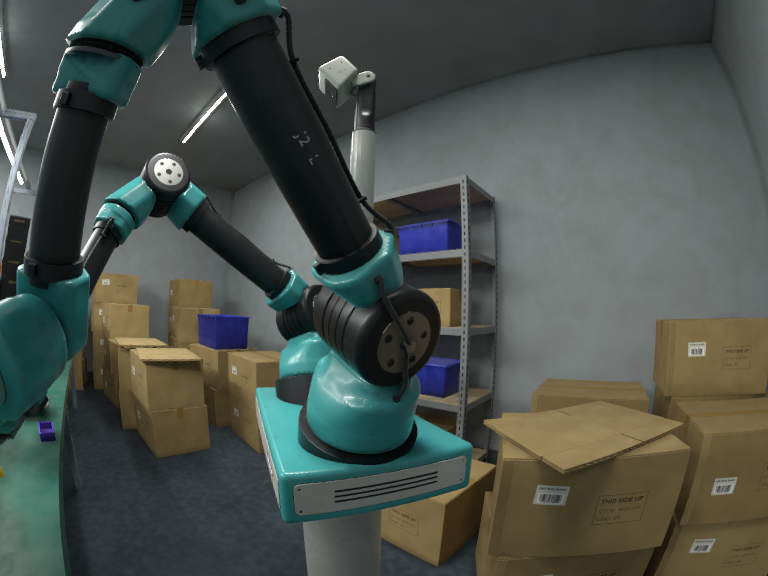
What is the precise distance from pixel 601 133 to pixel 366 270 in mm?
2152

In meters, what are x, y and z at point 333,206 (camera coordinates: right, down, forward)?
(-0.049, -0.079, 0.319)

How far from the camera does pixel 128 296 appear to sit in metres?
3.071

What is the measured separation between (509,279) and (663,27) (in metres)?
2.087

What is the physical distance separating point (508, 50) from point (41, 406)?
2755mm

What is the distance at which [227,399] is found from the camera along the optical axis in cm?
252.3

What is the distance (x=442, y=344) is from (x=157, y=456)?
212.4 centimetres

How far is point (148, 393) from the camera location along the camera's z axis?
169.2 cm

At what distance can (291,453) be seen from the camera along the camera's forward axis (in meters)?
0.411

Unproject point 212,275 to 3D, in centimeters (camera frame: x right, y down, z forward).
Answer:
(-251.8, -18.4, 452.9)

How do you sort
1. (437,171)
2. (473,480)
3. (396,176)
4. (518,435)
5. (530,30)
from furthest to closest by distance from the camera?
(396,176) → (437,171) → (530,30) → (473,480) → (518,435)

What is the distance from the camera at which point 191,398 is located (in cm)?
193.9

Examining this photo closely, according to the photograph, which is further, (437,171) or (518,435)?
(437,171)

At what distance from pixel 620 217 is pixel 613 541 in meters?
1.687

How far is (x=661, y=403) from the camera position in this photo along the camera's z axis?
1.187 meters

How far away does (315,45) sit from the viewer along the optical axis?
6.131 ft

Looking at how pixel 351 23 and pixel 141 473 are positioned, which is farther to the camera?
pixel 351 23

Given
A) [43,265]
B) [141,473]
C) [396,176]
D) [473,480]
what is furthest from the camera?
[396,176]

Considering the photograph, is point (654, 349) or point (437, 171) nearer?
point (654, 349)

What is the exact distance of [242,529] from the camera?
3.823ft

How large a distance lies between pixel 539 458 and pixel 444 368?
119.0 cm

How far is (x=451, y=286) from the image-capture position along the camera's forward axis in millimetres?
2336

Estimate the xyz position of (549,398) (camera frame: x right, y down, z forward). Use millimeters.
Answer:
(737, 492, 1328)
